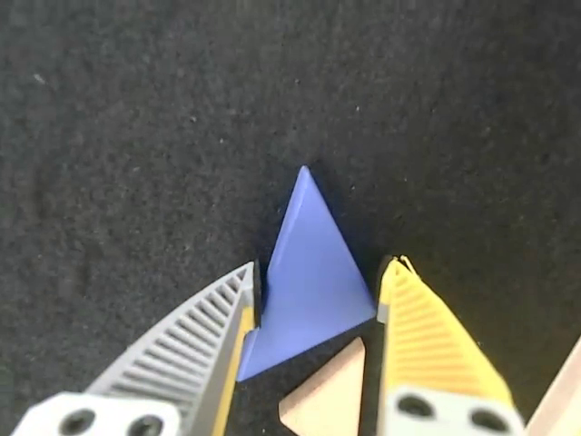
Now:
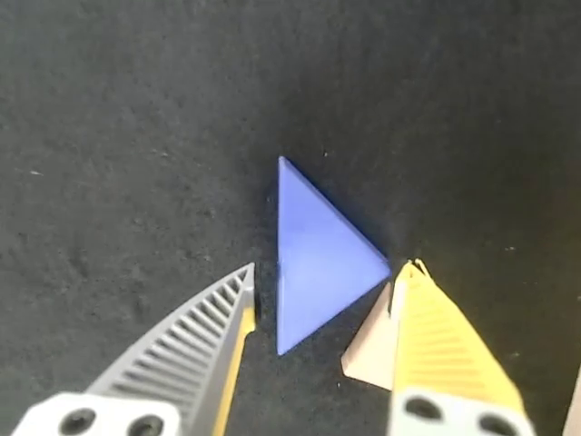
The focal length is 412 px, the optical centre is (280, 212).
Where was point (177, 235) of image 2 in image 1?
[171, 212]
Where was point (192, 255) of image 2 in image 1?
[177, 239]
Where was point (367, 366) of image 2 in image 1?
[301, 420]
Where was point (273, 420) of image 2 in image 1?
out of view
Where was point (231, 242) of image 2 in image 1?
[224, 241]
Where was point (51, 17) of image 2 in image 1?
out of view
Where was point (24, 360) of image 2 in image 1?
out of view
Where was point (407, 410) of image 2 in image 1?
on the gripper
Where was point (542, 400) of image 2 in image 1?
out of view
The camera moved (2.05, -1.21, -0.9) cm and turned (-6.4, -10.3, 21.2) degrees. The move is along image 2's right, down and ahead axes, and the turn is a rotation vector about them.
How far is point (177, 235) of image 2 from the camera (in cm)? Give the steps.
Match in image 1: (171, 212)
Lens distortion: small
With the camera's turn undone = (171, 212) rotated by (6.4, 10.3, -21.2) degrees = (245, 192)
Disparity in x = 245 - 177 = 68 px
Pixels from centre = 245 - 280 = -35 px
Depth = (focal length · move right - pixels from centre · move ahead) / disparity = (412 · 2.05 - (-35) · (-0.9)) / 68 = (844.6 - 31.5) / 68 = 813.1 / 68 = 12.0 cm
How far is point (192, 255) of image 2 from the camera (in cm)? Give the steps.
Match in image 1: (177, 239)
Lens distortion: small
With the camera's turn undone = (177, 239) rotated by (6.4, 10.3, -21.2) degrees = (260, 215)
Disparity in x = 260 - 192 = 68 px
Pixels from centre = 260 - 280 = -20 px
Depth = (focal length · move right - pixels from centre · move ahead) / disparity = (412 · 2.05 - (-20) · (-0.9)) / 68 = (844.6 - 18) / 68 = 826.6 / 68 = 12.2 cm
